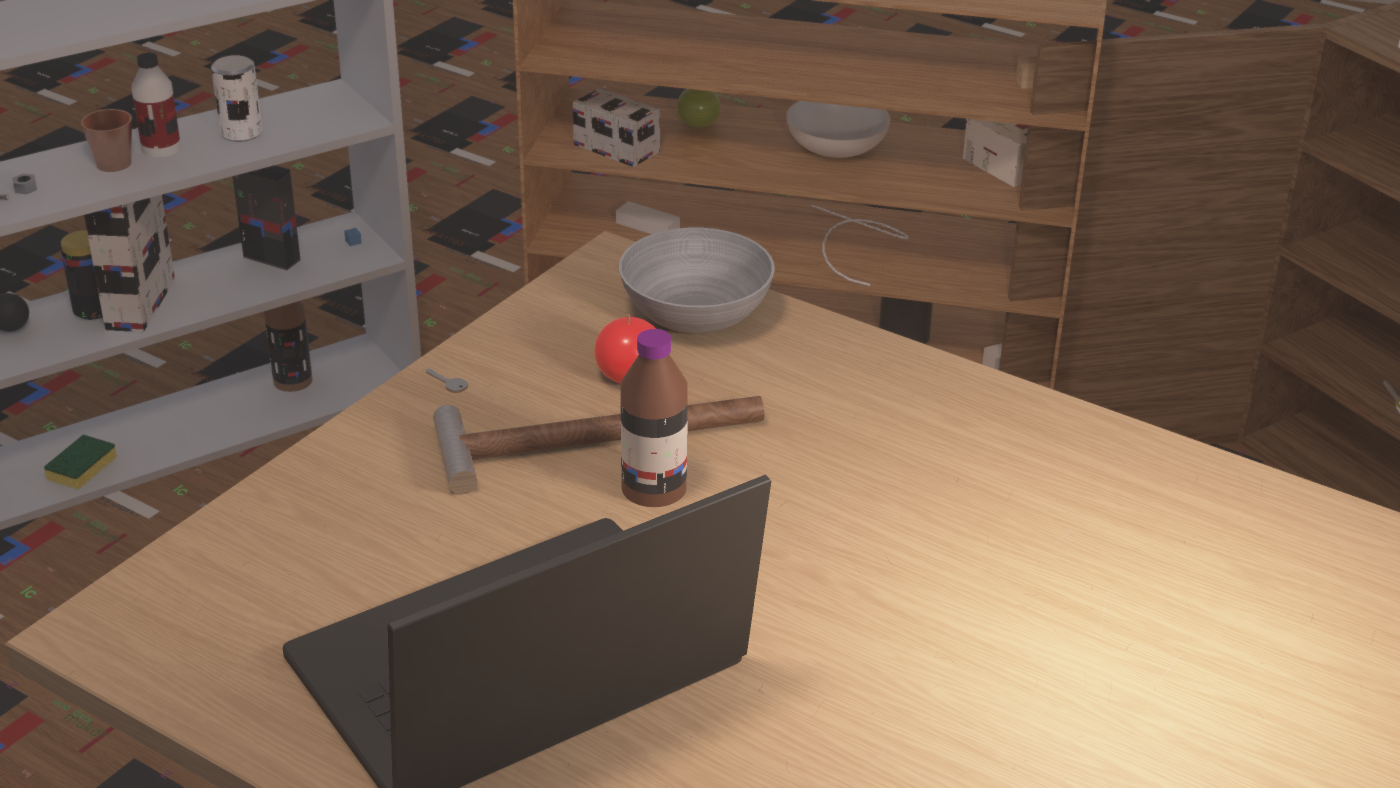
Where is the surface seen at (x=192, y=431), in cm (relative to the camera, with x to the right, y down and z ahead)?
(-86.2, 6.4, 335.4)

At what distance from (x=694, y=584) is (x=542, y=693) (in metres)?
0.144

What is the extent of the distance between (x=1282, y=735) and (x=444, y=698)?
2.198 feet

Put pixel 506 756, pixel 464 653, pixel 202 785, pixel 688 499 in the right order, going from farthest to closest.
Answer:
pixel 202 785 → pixel 688 499 → pixel 506 756 → pixel 464 653

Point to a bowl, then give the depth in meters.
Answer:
[696,278], 2.129 meters

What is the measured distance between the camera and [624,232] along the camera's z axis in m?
3.297

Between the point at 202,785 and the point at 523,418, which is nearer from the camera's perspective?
the point at 523,418

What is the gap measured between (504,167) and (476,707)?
2.817m

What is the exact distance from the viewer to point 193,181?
9.966 ft

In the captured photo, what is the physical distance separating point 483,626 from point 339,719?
0.710ft

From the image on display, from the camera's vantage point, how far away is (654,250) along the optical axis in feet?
6.943

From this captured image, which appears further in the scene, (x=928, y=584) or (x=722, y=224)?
(x=722, y=224)

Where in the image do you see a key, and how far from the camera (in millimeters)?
(450, 383), 1975 millimeters

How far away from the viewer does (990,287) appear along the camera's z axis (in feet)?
10.389

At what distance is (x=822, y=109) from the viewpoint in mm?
3250

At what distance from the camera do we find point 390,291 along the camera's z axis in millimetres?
3437

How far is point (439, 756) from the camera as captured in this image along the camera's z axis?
1.482m

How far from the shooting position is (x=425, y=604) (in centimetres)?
168.3

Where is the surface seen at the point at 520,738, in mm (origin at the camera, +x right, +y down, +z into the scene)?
(-139, 267, 1528)
